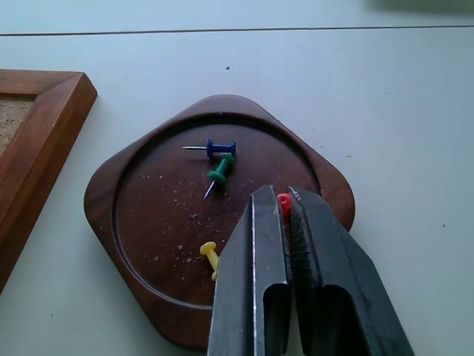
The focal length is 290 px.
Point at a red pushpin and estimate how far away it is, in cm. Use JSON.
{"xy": [285, 198], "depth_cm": 9.5}
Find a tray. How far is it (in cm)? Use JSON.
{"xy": [144, 193], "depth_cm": 12.8}
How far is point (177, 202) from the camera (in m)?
0.126
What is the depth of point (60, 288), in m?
0.111
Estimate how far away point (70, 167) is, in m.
0.141
